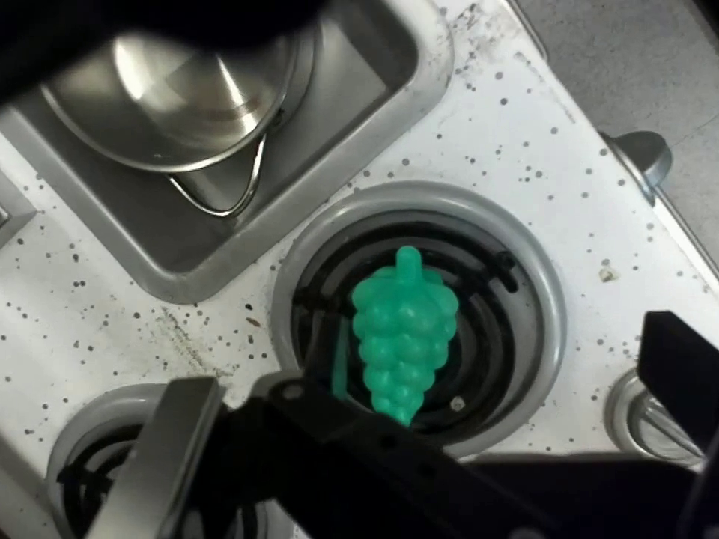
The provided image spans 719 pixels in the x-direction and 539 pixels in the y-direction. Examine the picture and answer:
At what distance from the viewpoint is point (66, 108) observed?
0.866 feet

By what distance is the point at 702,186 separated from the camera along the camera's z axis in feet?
2.405

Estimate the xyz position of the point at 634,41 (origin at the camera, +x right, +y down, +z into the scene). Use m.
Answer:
(0.364, -0.302, 0.703)

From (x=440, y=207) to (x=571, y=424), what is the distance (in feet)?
0.389

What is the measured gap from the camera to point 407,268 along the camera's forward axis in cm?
20.1

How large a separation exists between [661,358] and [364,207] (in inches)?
5.20

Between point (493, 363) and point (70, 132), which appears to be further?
point (70, 132)

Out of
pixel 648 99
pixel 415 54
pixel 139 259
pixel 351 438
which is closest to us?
pixel 351 438

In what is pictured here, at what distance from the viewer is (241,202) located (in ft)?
0.842

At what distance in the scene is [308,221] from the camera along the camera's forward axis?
0.822 ft

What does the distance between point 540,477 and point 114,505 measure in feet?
0.211

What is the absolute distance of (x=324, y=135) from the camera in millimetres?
244

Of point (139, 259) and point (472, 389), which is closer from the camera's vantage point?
point (472, 389)

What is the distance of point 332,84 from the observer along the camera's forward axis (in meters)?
0.241

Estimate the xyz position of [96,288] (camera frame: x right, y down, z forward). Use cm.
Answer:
(-12.9, 0.9, 28.1)

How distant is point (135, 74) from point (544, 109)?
188mm

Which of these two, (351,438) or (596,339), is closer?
(351,438)

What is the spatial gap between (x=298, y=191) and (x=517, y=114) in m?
0.099

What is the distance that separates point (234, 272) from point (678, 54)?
0.709 m

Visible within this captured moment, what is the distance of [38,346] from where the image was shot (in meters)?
0.295

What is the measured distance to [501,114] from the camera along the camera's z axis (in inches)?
8.81

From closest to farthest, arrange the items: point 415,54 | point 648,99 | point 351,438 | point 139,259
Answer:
1. point 351,438
2. point 415,54
3. point 139,259
4. point 648,99

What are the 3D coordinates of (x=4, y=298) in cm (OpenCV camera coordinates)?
(-17.8, 1.5, 29.2)
